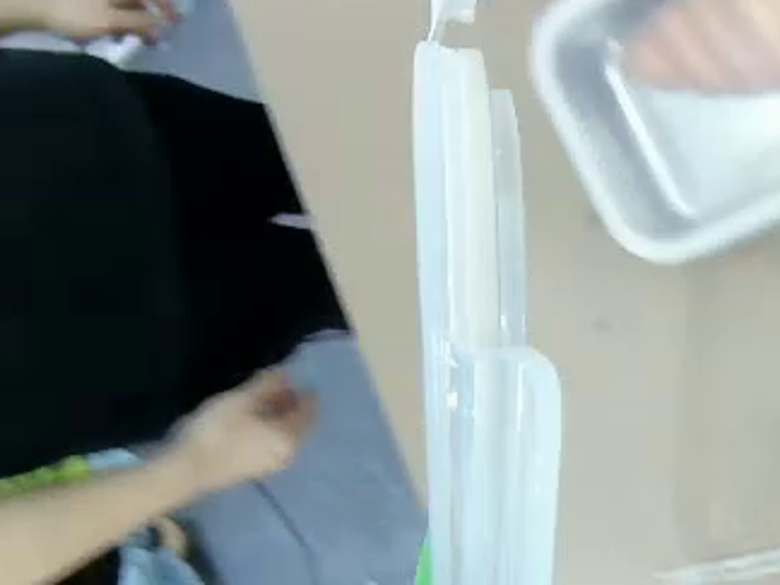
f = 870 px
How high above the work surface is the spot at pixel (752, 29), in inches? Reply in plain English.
Its height is 1.6 inches.
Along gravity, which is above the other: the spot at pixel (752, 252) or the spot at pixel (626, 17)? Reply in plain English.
It's the spot at pixel (626, 17).
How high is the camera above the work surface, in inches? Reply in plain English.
It's 17.6 inches up.
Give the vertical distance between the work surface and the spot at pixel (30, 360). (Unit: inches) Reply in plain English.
Its height is 4.5 inches.
